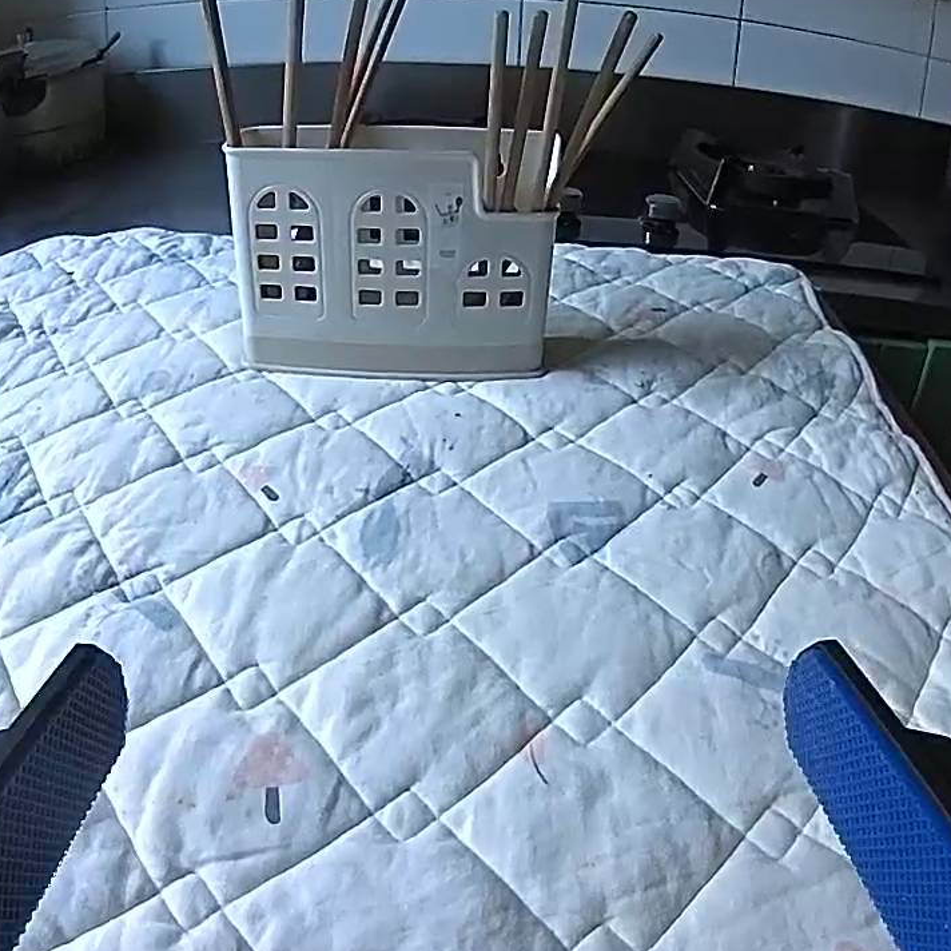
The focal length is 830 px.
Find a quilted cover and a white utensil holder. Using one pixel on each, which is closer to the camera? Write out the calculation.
Quilted cover: at (454, 907), depth: about 22.6 cm
White utensil holder: at (373, 262), depth: about 48.5 cm
Depths: 22.6 < 48.5
Answer: quilted cover
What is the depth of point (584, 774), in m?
0.272
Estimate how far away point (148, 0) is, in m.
1.136
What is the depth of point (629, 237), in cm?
84.2
